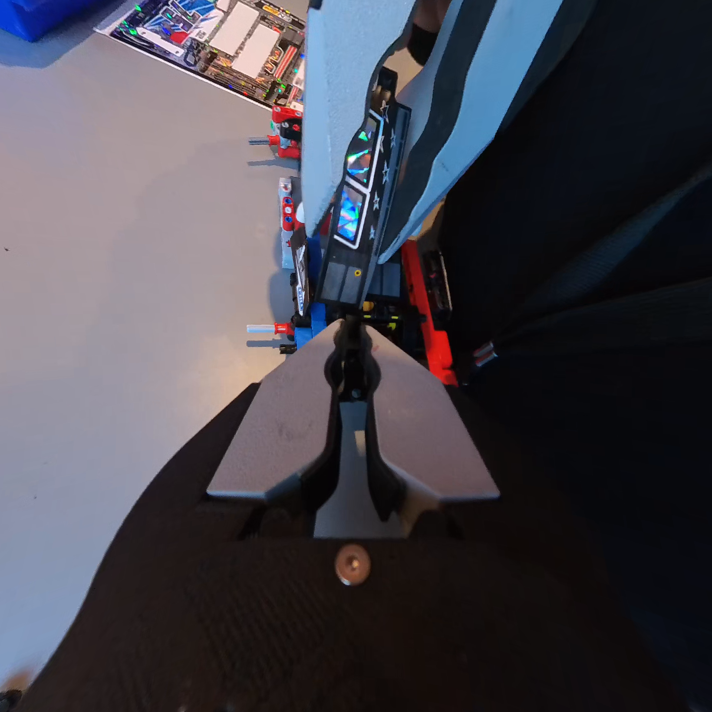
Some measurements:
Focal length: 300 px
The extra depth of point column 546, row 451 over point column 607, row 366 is 0.025m.
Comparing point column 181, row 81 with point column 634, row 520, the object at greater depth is point column 181, row 81.
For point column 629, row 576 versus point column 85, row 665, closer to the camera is point column 85, row 665.
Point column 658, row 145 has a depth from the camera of 0.101m.
